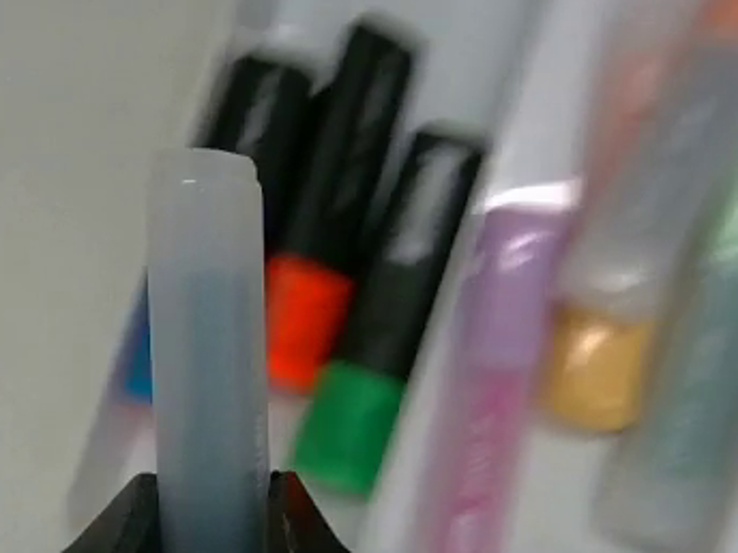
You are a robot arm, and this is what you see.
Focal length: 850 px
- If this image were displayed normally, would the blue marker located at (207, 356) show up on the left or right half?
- left
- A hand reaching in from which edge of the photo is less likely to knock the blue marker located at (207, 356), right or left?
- right
